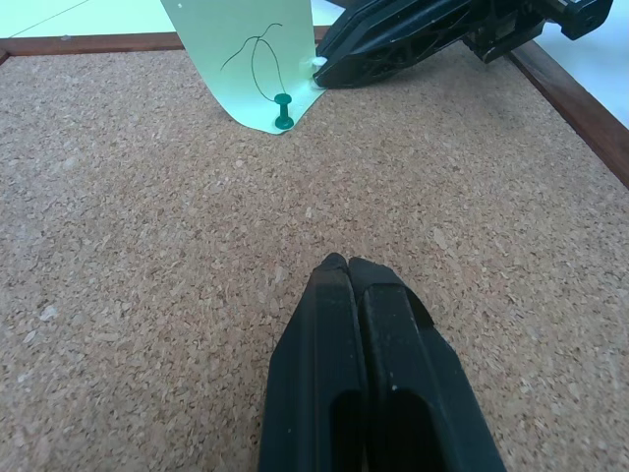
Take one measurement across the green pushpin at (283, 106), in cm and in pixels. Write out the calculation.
Real size ~ 1.4 cm
Edges: (283, 93), (284, 129)
Apparent size = sqrt((284 - 283)**2 + (129 - 93)**2) = 36 px
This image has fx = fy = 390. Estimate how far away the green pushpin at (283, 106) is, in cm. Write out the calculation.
Depth = focal length * real size / apparent size = 390 * 1.4 / 36 = 15.2 cm
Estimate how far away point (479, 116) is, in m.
0.162
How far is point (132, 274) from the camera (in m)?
0.111
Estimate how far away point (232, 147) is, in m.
0.150
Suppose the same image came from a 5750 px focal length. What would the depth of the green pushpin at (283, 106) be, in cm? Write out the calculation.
Depth = focal length * real size / apparent size = 5750 * 1.4 / 36 = 223.6 cm
